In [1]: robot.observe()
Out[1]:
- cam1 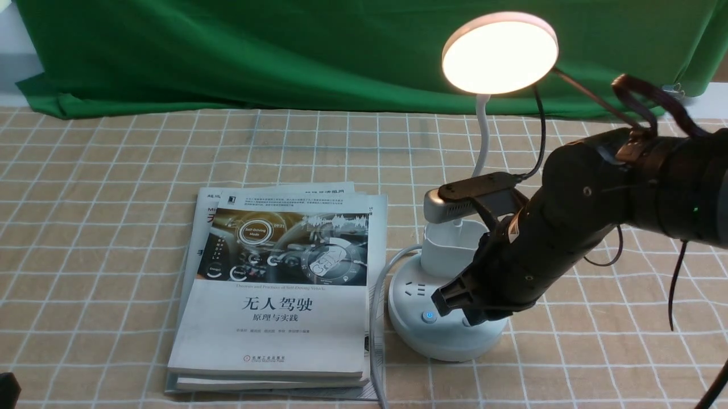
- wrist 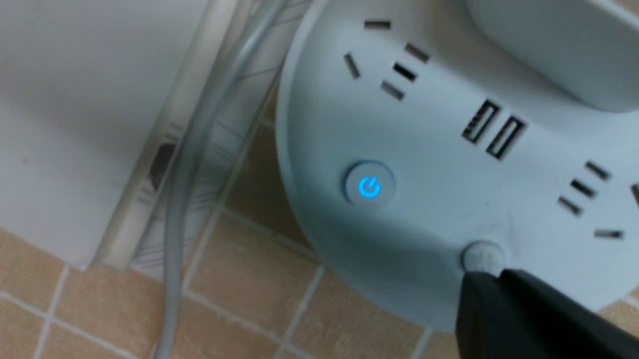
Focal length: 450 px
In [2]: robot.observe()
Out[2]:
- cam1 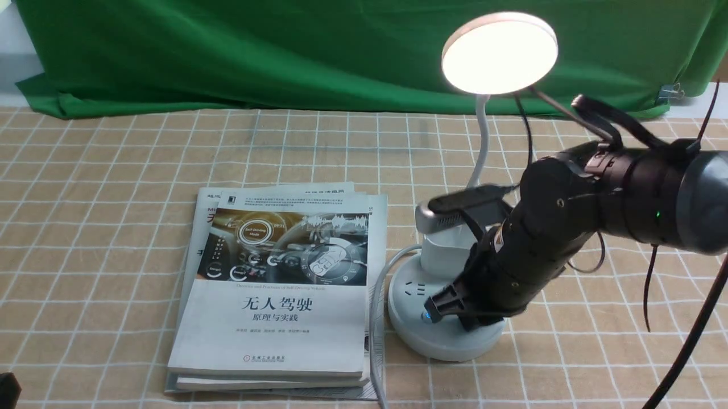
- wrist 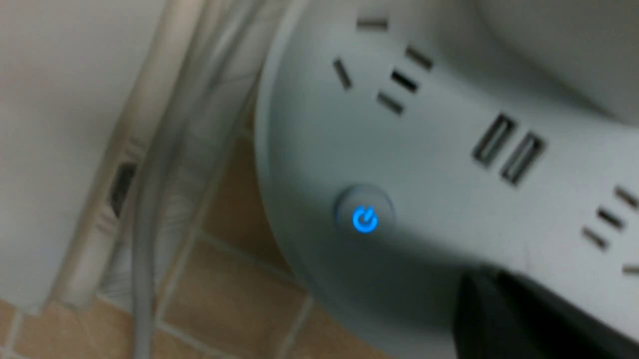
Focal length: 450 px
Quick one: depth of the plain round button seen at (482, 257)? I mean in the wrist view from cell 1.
approx. 14.2 centimetres
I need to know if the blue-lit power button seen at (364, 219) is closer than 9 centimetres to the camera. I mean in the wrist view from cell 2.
no
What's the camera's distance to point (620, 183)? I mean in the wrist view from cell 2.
approx. 11.7 centimetres
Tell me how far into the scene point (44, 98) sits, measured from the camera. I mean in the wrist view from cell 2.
approx. 12.1 centimetres
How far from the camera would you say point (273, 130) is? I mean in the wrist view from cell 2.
approx. 12.6 centimetres
